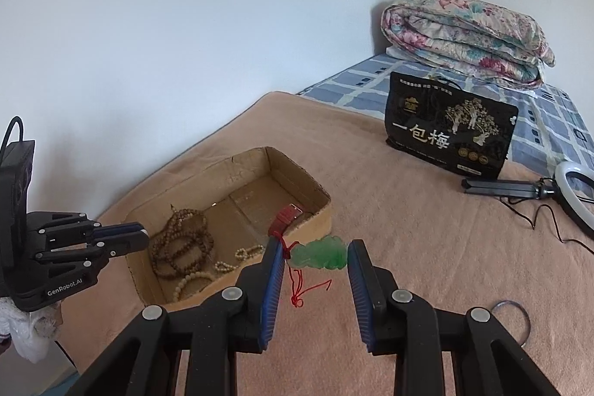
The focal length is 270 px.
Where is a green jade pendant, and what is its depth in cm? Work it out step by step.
Location: (328, 252)
Endpoints: (317, 239), (317, 268)
Size in pixels = 268 - 239 = 29 px
True size ~ 1.4 cm
Depth = focal length * true size / size in pixels = 270 * 1.4 / 29 = 13.0 cm
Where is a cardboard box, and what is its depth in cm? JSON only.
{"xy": [239, 193], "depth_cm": 41.6}
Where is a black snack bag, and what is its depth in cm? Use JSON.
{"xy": [460, 130], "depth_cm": 39.7}
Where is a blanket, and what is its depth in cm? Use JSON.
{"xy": [484, 40], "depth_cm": 77.8}
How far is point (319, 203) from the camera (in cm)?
35.6
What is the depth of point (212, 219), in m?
0.381
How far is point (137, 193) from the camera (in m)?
0.435
